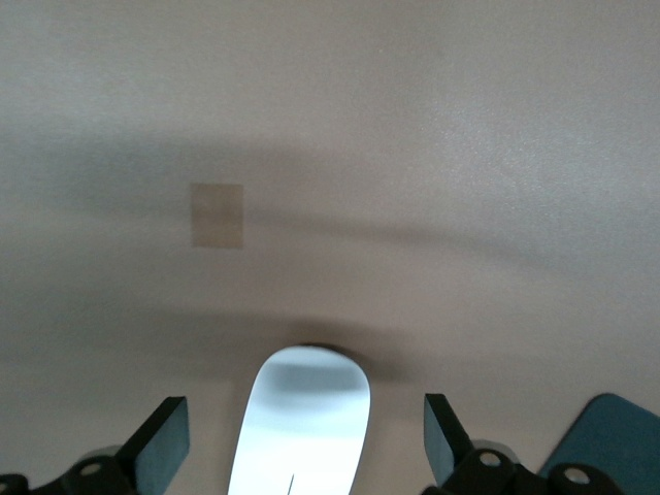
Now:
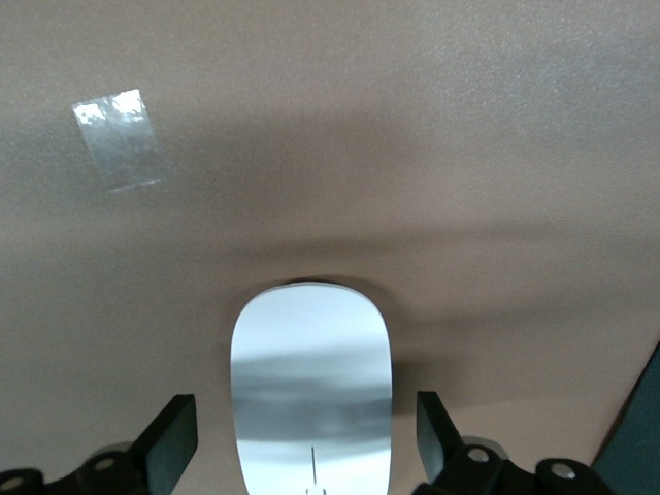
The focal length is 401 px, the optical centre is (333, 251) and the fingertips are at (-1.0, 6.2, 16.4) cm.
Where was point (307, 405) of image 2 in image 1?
[297, 439]
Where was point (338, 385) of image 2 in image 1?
[325, 426]
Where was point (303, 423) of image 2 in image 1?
[291, 453]
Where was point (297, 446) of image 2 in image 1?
[281, 468]
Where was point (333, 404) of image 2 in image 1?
[317, 441]
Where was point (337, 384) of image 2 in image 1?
[324, 425]
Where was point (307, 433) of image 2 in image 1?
[291, 460]
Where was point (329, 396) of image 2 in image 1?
[316, 433]
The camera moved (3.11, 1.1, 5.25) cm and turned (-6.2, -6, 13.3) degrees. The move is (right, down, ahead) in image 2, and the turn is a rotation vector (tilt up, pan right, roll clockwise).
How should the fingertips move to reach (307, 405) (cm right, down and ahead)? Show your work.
Match in image 1: (297, 439)
Lens distortion: small
Corrected for the turn = (297, 439) rotated by (6.2, 6, -13.3) degrees = (377, 387)
Disparity in x = 377 - 307 = 70 px
Pixels from centre = 377 - 333 = 44 px
Depth = (focal length * move right - pixels from centre * move ahead) / disparity = (401 * 3.11 - 44 * 5.25) / 70 = (1247.11 - 231) / 70 = 1016.11 / 70 = 14.5 cm
Right of the camera = (x - centre x) * depth / focal length = (307 - 333) * 14.5 / 401 = -0.9 cm
Down from the camera = (y - centre y) * depth / focal length = (405 - 251) * 14.5 / 401 = 5.6 cm
Offset = (right, down, depth) - fingertips = (-0.9, 5.6, 14.5) - (-1.0, 6.2, 16.4) = (0.1, -0.6, -1.9) cm
Between the fingers? yes
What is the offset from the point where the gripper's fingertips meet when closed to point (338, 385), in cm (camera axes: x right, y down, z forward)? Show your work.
Match in image 1: (325, 426)
Lens distortion: small
Corrected for the turn = (325, 426) rotated by (6.2, 6, -13.3) degrees = (401, 371)
Disparity in x = 401 - 338 = 63 px
Pixels from centre = 401 - 333 = 68 px
Depth = (focal length * move right - pixels from centre * move ahead) / disparity = (401 * 3.11 - 68 * 5.25) / 63 = (1247.11 - 357) / 63 = 890.11 / 63 = 14.1 cm
Right of the camera = (x - centre x) * depth / focal length = (338 - 333) * 14.1 / 401 = 0.2 cm
Down from the camera = (y - centre y) * depth / focal length = (385 - 251) * 14.1 / 401 = 4.7 cm
Offset = (right, down, depth) - fingertips = (0.2, 4.7, 14.1) - (-1.0, 6.2, 16.4) = (1.2, -1.5, -2.3) cm
Between the fingers? maybe
